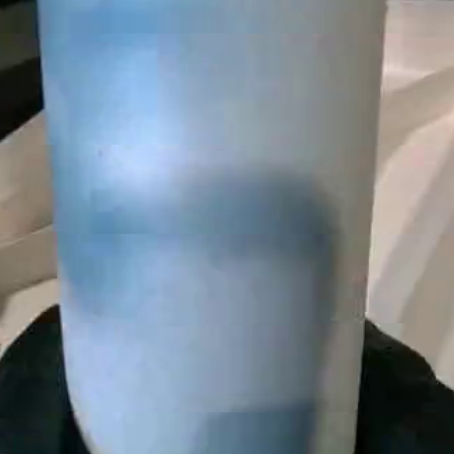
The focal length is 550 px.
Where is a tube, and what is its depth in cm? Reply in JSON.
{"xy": [210, 73], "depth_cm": 5.6}
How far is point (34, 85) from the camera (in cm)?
56.3
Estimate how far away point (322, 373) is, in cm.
6.8
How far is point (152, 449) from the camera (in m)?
0.069
